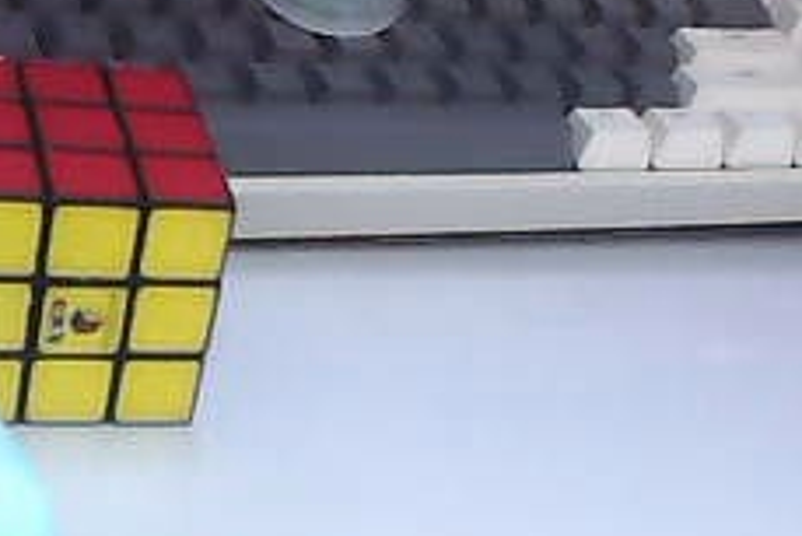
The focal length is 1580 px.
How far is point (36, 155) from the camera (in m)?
0.306
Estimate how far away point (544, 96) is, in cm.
42.8
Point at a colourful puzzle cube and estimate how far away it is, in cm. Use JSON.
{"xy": [82, 187], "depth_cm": 30.0}
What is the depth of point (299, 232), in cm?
40.6
